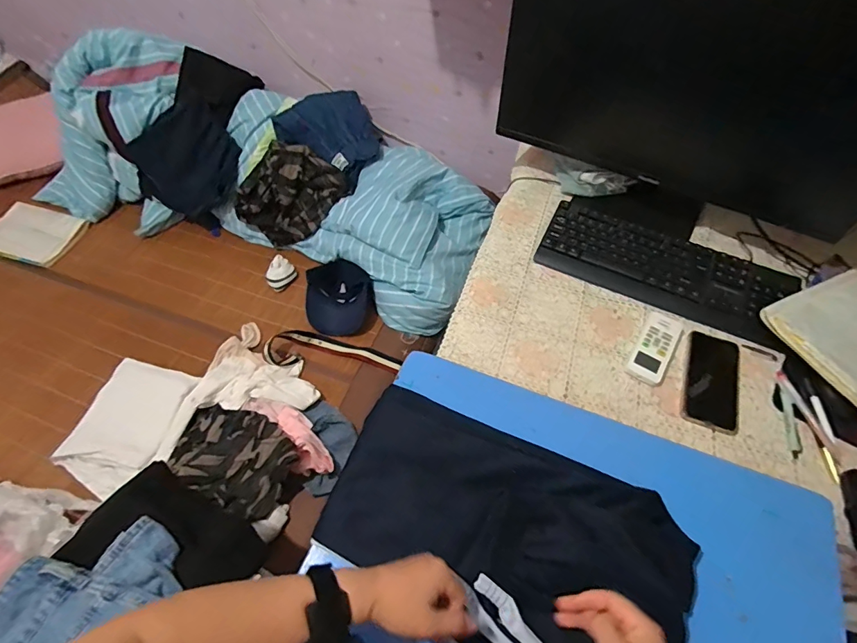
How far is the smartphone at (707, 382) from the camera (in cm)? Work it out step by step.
Opposite edges: (718, 337), (709, 428)
Real span across the line of sight ≈ 14.2 cm
Apparent span = sqrt((718 - 709)^2 + (428 - 337)^2) = 91 px
Focal length ≈ 440 px
Depth = focal length * real span / apparent span = 440 * 14.2 / 91 = 68.7 cm
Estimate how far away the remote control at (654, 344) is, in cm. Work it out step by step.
Opposite edges: (668, 316), (641, 380)
Real span across the line of sight ≈ 11.4 cm
Apparent span = sqrt((668 - 641)^2 + (380 - 316)^2) = 69 px
Depth = focal length * real span / apparent span = 440 * 11.4 / 69 = 72.7 cm
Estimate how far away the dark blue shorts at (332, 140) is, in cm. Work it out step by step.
Opposite edges: (296, 102), (378, 160)
Real span across the line of sight ≈ 28.4 cm
Apparent span = sqrt((378 - 296)^2 + (160 - 102)^2) = 100 px
Depth = focal length * real span / apparent span = 440 * 28.4 / 100 = 125.0 cm
